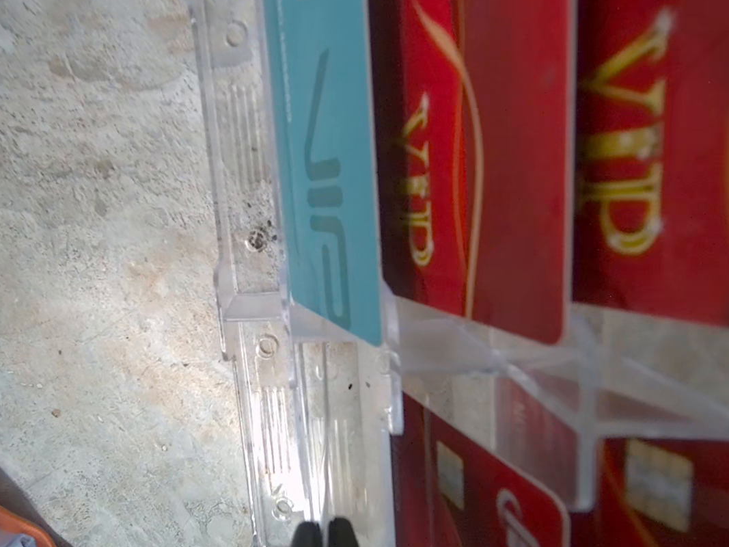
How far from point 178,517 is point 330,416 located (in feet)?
0.255

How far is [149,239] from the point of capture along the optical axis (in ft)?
0.526

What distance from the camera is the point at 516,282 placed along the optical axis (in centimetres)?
7.3

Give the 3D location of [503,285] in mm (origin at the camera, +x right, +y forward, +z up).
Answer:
(21, 75, -2)

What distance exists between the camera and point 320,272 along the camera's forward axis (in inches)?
4.44

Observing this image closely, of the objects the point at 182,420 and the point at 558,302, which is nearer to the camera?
the point at 558,302

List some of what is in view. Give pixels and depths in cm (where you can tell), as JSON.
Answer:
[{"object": "clear rack", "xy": [240, 142]}, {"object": "credit cards", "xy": [475, 126], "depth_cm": 7.6}]

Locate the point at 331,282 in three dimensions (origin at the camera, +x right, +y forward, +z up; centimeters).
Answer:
(-0.9, 10.8, -0.2)

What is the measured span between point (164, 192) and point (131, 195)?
0.50 inches

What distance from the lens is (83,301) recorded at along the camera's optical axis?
0.541 feet

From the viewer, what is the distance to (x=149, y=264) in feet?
0.531

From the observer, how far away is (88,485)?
17.9cm

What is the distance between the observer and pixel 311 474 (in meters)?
0.173

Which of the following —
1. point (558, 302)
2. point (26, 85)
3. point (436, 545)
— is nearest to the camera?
point (558, 302)

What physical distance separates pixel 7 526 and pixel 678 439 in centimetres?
23.2

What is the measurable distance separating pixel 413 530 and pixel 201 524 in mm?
112

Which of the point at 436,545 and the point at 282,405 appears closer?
the point at 436,545

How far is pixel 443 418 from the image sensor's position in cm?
9.4
